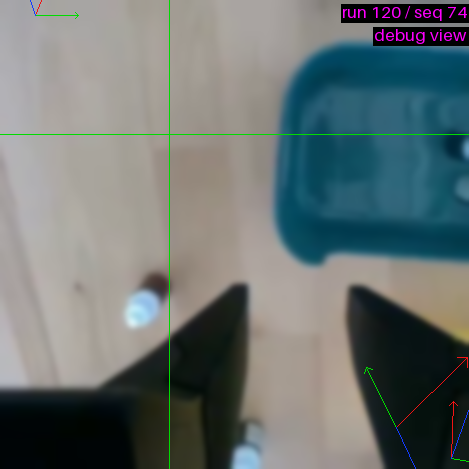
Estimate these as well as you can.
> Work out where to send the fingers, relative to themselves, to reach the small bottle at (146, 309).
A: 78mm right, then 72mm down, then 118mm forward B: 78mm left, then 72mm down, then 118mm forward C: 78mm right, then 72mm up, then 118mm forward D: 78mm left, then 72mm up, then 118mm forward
B
